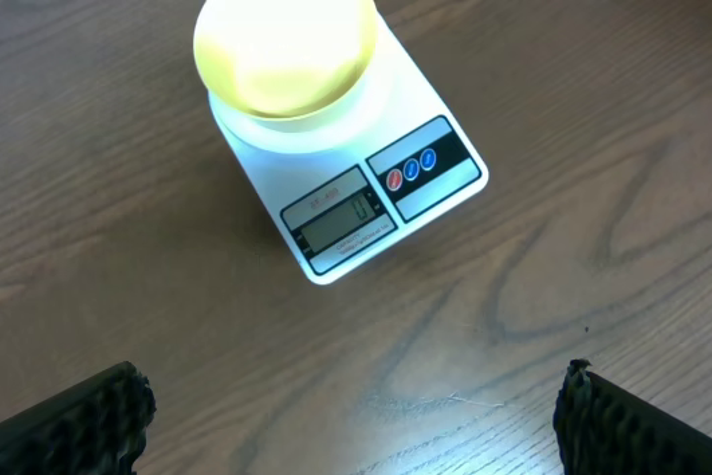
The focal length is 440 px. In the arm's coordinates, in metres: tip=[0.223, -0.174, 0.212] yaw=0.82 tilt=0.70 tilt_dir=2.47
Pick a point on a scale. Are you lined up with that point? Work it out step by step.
Scale: at (361, 168)
Going straight down, the gripper lands at: (376, 363)
Gap right in the picture ≈ -0.010 m
Gap up in the picture ≈ 0.137 m
Picture right, in the arm's axes = (cos(yaw), sin(yaw)) = (cos(0.82), sin(0.82)) = (0.682, 0.731)
Picture up, in the arm's axes = (-sin(yaw), cos(yaw)) = (-0.731, 0.682)
Move = gap right * picture right + gap up * picture up = -0.010 * (0.682, 0.731) + 0.137 * (-0.731, 0.682) = (-0.107, 0.086) m
Goal = tip + move = (0.223, -0.174) + (-0.107, 0.086) = (0.116, -0.088) m
Length of the move = sqrt((-0.107)^2 + 0.086^2) = 0.137 m
Lined up (within 0.02 m)? 0.137 >= 0.02, so no
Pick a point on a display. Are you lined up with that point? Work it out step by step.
Display: at (351, 214)
Going straight down, the gripper lands at: (376, 363)
Gap right in the picture ≈ -0.017 m
Gap up in the picture ≈ 0.103 m
Picture right, in the arm's axes = (cos(yaw), sin(yaw)) = (cos(0.82), sin(0.82)) = (0.682, 0.731)
Picture up, in the arm's axes = (-sin(yaw), cos(yaw)) = (-0.731, 0.682)
Move = gap right * picture right + gap up * picture up = -0.017 * (0.682, 0.731) + 0.103 * (-0.731, 0.682) = (-0.087, 0.058) m
Goal = tip + move = (0.223, -0.174) + (-0.087, 0.058) = (0.136, -0.116) m
Length of the move = sqrt((-0.087)^2 + 0.058^2) = 0.105 m
Lined up (within 0.02 m)? 0.105 >= 0.02, so no
